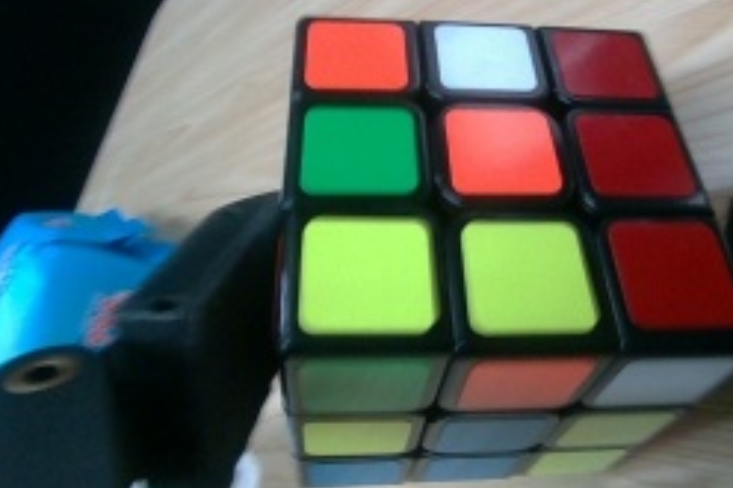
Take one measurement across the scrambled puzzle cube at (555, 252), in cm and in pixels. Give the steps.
Actual size ≈ 5.5 cm
Edges: (282, 252), (725, 252)
Size in the image = 725 - 282 = 443 px
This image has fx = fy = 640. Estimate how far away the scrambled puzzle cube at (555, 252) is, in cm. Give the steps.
Depth = focal length · actual size / size in the image = 640 · 5.5 / 443 = 7.9 cm
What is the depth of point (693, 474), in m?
0.106
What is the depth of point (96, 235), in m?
0.285
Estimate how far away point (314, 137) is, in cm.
8.7
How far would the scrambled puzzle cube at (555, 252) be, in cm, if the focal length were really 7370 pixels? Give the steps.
Depth = focal length · actual size / size in the image = 7370 · 5.5 / 443 = 91.5 cm
